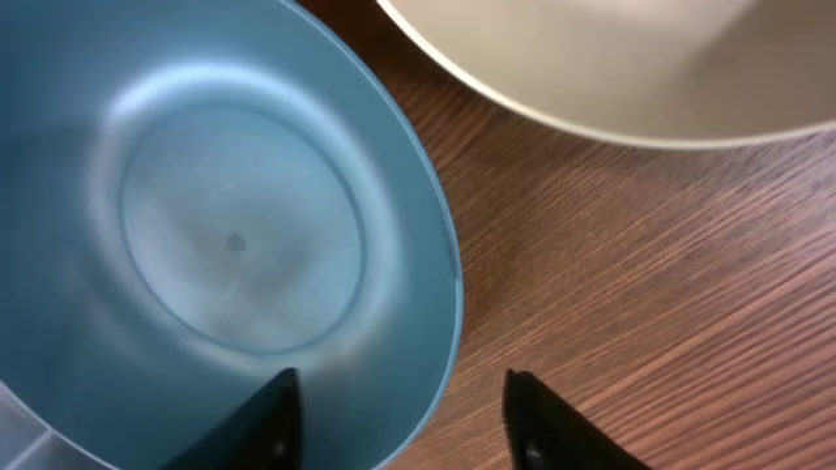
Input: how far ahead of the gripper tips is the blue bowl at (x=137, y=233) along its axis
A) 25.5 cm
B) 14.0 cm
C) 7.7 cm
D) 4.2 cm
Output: C
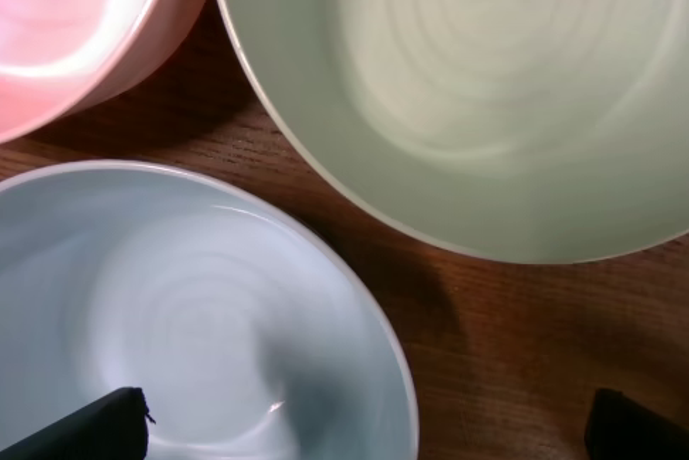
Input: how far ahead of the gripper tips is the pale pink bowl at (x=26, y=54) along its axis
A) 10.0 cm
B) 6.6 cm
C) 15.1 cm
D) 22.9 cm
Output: B
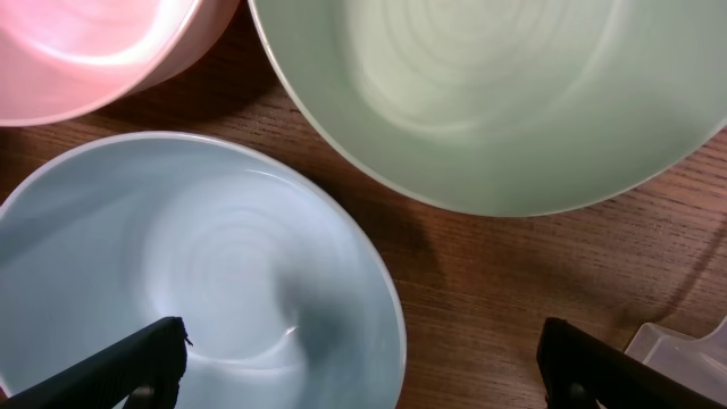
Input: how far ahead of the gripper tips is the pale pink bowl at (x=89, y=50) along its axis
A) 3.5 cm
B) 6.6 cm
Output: B
